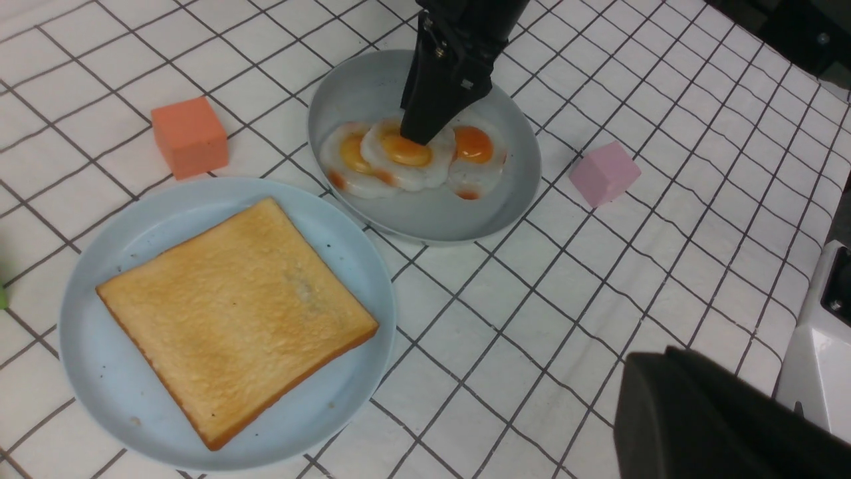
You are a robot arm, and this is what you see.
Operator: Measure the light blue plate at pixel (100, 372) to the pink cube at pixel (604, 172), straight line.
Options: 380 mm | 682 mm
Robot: 380 mm
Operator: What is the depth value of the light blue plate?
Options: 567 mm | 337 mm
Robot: 337 mm
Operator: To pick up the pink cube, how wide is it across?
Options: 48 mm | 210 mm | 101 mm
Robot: 48 mm
